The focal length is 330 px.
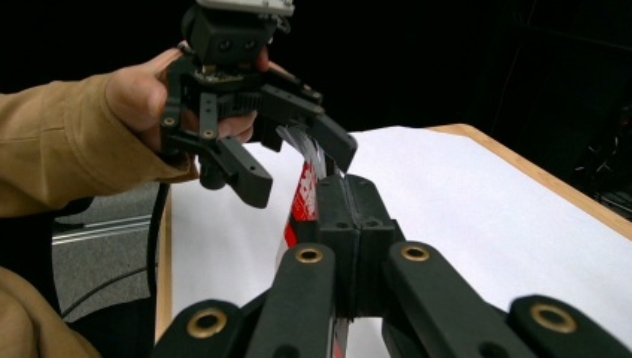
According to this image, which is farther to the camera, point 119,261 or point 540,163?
point 540,163

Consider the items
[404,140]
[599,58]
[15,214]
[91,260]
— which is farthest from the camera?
[599,58]

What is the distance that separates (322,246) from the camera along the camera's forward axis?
7.3 cm

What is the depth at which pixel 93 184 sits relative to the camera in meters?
0.276

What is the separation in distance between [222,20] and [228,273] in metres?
0.220

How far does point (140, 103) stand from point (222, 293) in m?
0.173

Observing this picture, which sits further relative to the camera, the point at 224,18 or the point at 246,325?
the point at 224,18

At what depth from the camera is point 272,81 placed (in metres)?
0.243

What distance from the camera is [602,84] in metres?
1.228

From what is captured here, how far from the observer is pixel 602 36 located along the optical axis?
118.3 cm

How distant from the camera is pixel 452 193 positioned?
0.439 metres

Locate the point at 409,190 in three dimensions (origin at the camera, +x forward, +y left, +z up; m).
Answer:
(0.439, -0.127, -0.015)

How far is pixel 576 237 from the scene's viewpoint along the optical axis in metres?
0.379

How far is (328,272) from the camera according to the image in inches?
2.52

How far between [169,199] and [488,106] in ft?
4.652

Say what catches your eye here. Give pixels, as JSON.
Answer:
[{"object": "packet", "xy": [301, 197]}]

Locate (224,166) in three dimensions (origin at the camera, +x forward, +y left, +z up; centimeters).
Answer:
(18.4, 5.2, 0.7)

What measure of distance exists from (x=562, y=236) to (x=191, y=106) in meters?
0.425
